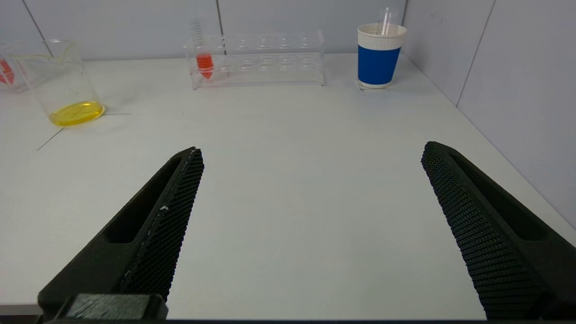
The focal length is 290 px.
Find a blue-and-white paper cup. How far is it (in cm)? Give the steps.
Location: (379, 46)
Edges: (382, 35), (382, 87)
Size in the image = 87 - 35 = 52 px
Physical size ≈ 8.6 cm
Depth = focal length × physical size / size in the image = 290 × 8.6 / 52 = 48.0 cm
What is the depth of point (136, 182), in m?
0.330
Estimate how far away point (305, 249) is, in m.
0.254
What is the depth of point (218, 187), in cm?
31.9
